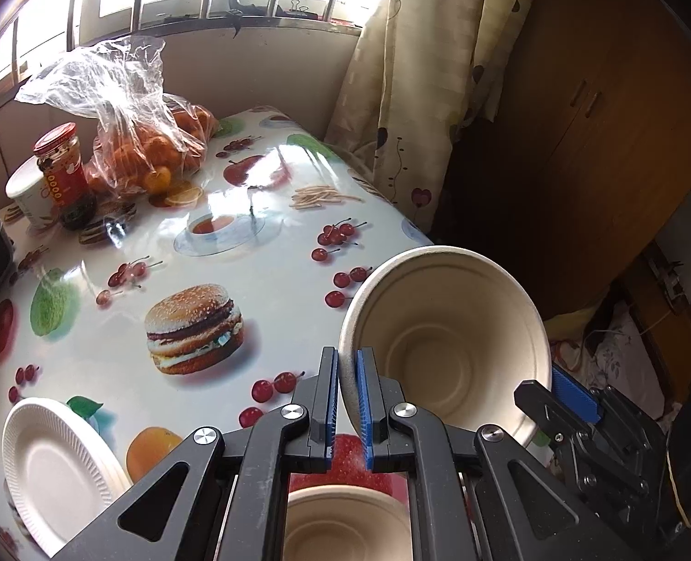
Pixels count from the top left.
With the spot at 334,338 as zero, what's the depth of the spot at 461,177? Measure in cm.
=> 63.4 cm.
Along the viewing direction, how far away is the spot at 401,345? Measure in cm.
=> 17.2 cm.
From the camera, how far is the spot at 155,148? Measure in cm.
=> 27.7 cm.
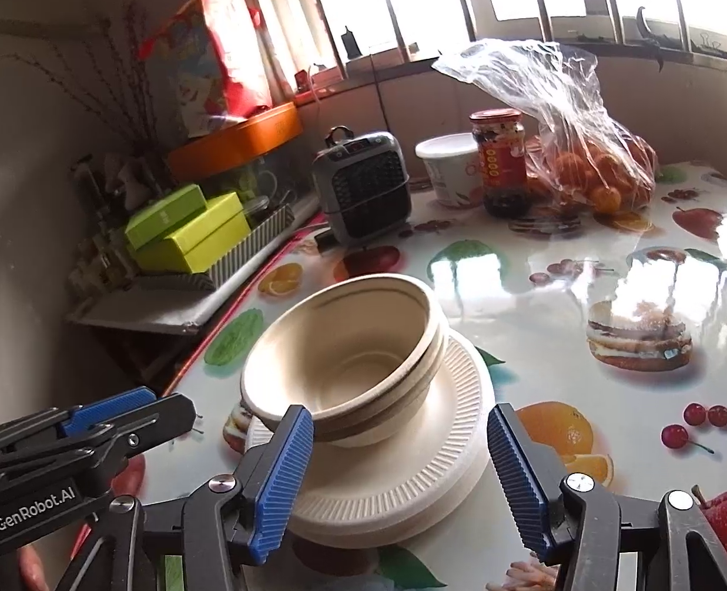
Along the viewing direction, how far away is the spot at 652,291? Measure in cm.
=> 25.1 cm.
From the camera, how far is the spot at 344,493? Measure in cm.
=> 18.8 cm.
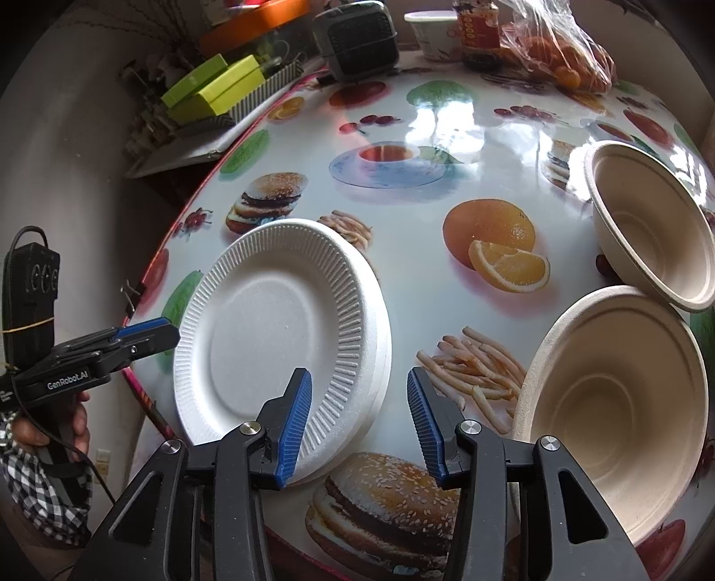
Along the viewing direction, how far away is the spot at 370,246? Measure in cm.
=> 19.1 cm.
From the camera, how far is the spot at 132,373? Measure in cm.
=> 23.6 cm.
